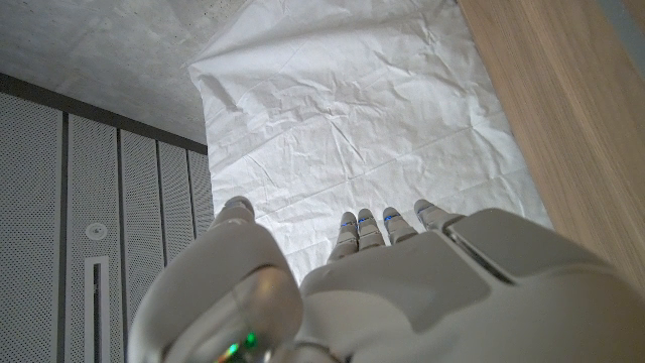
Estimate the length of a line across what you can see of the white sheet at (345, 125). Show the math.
Real span: about 83.3 cm
Edge pixels: (209, 155), (494, 93)
Apparent span = sqrt((494 - 209)^2 + (155 - 93)^2) = 292 px
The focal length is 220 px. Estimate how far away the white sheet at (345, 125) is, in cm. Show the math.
Depth = focal length * real span / apparent span = 220 * 83.3 / 292 = 62.8 cm
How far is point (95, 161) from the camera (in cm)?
109.7
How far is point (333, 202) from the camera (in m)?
0.588
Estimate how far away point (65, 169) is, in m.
0.994
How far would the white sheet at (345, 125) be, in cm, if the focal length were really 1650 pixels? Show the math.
Depth = focal length * real span / apparent span = 1650 * 83.3 / 292 = 470.7 cm
